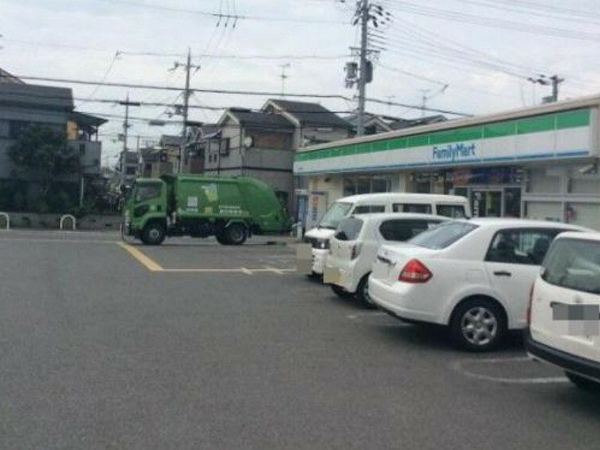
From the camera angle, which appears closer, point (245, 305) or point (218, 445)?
point (218, 445)

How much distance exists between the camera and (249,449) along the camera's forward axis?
16.2 feet

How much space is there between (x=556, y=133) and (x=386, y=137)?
903cm

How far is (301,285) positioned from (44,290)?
490cm

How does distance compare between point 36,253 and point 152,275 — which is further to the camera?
point 36,253

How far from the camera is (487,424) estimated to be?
5779 mm

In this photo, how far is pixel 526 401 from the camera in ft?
21.5

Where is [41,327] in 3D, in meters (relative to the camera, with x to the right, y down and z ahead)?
(-3.22, 1.27, 9.07)

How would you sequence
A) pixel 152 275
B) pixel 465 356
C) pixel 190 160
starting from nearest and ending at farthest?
pixel 465 356 → pixel 152 275 → pixel 190 160

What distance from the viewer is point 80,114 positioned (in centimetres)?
4417

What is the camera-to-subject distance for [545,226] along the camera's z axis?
29.0 ft

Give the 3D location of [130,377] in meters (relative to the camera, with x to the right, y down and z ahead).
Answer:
(-1.57, 1.42, 6.75)

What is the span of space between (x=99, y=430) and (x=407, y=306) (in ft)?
13.6

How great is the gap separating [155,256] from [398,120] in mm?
20818

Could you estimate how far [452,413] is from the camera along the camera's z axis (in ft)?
19.8

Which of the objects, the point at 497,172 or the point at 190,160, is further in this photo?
the point at 190,160

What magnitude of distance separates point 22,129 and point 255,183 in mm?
17375

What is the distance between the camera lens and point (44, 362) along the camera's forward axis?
7205 millimetres

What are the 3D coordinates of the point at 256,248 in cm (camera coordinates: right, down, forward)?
(-155, 84, 2627)

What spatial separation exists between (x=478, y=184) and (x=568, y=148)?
4530mm

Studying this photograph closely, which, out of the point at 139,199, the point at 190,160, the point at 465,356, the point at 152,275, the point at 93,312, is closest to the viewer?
the point at 465,356

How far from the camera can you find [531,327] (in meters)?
6.69

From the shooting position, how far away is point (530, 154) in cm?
1659
